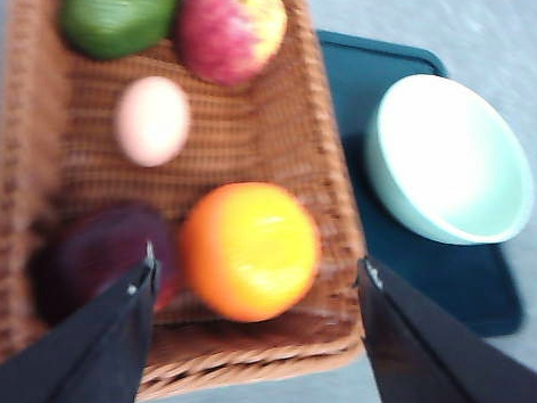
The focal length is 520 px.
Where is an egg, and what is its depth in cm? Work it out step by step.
Position in the image: (153, 107)
Endpoints: (152, 76), (152, 166)
Size in pixels = 166 - 76 = 90 px
True size ≈ 5.6 cm
Depth = focal length · true size / size in pixels = 520 · 5.6 / 90 = 32.4 cm
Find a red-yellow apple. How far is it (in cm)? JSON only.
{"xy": [231, 24], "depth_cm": 33.0}
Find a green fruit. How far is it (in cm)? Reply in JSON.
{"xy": [117, 10], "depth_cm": 31.6}
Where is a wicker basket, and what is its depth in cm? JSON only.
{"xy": [269, 130], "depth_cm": 37.2}
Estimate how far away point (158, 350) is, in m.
0.254
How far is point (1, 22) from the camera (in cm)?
34.9
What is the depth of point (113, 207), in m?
0.258
